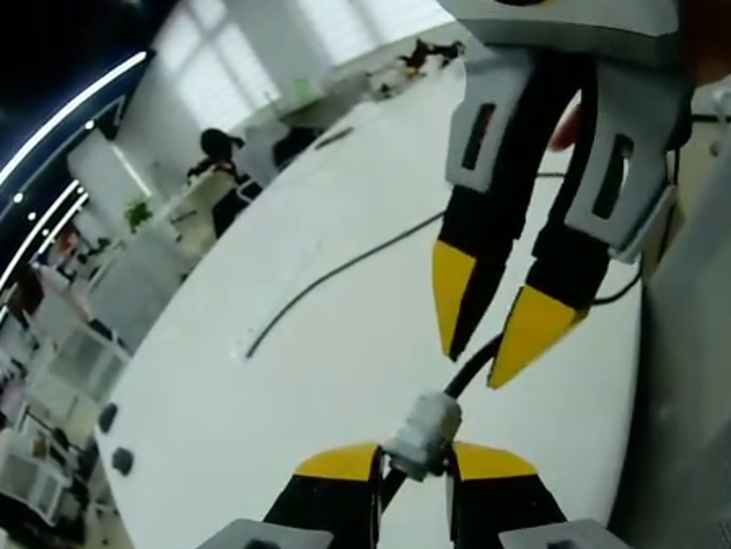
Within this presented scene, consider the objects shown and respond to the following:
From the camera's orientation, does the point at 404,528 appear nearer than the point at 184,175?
Yes

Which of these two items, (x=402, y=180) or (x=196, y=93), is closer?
(x=402, y=180)

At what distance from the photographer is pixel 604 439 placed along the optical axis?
21.3 cm

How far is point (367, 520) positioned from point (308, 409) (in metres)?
0.370

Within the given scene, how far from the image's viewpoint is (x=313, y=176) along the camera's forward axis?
103.6cm

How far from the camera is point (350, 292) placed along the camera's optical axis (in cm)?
52.9

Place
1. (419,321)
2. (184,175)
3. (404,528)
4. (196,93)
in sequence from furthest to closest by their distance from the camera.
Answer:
1. (184,175)
2. (196,93)
3. (419,321)
4. (404,528)

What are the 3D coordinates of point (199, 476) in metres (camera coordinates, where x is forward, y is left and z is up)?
(0.415, 0.264, -0.297)

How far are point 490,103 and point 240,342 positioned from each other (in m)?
0.592

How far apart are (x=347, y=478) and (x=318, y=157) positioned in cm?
120.7

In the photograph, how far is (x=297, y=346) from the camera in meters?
0.505

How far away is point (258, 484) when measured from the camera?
1.181 ft

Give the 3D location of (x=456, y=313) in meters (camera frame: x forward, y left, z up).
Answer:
(0.122, -0.033, -0.014)

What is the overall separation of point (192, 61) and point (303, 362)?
3593 millimetres

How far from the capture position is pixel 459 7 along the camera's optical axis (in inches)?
3.07

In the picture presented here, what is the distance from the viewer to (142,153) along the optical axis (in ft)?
13.399

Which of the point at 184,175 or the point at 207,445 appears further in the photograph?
the point at 184,175

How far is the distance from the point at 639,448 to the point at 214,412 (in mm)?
573

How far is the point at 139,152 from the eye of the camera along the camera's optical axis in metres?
4.090

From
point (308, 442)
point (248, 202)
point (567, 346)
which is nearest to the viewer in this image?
point (567, 346)

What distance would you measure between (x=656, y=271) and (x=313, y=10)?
2.694 meters

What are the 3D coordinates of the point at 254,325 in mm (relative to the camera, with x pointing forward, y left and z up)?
(609, 205, -90)

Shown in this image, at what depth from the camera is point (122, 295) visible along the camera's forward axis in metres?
1.100
